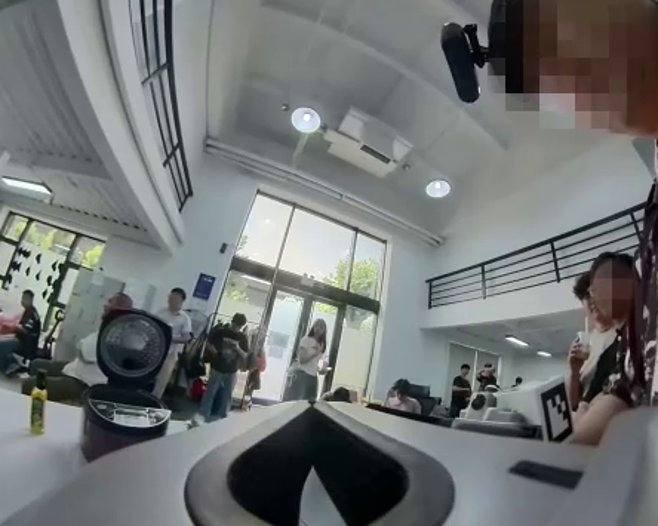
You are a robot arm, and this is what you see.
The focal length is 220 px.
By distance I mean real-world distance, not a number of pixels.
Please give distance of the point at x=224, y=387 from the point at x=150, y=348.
233 centimetres
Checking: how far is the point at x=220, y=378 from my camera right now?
243 centimetres
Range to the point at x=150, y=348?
64 centimetres
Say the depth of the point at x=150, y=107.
184 centimetres
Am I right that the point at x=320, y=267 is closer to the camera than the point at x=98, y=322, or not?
no
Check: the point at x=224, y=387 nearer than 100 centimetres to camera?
no
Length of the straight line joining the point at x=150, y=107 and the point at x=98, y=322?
319 centimetres
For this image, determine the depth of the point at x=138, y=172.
186 centimetres
